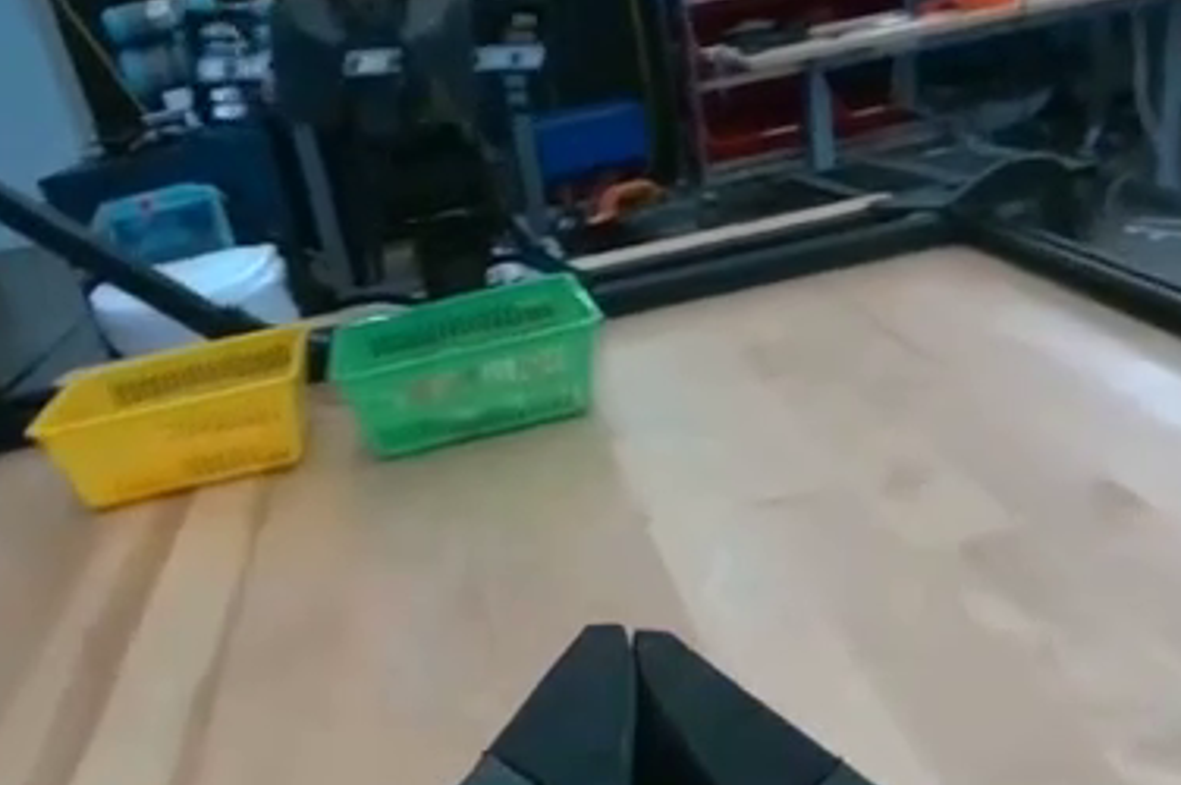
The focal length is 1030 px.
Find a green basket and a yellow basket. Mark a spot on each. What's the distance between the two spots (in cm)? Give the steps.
Green basket: at (457, 372), depth ≈ 55.3 cm
Yellow basket: at (183, 419), depth ≈ 55.8 cm
Gap across the image ≈ 15.2 cm
Depth gap = 55.8 - 55.3 = 0.5 cm
Straight-line distance = sqrt(gap across the image^2 + depth gap^2) = sqrt(15.2^2 + 0.5^2) = 15.2 cm
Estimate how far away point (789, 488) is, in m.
0.46
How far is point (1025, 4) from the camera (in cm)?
294.5
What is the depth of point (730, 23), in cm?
374.6
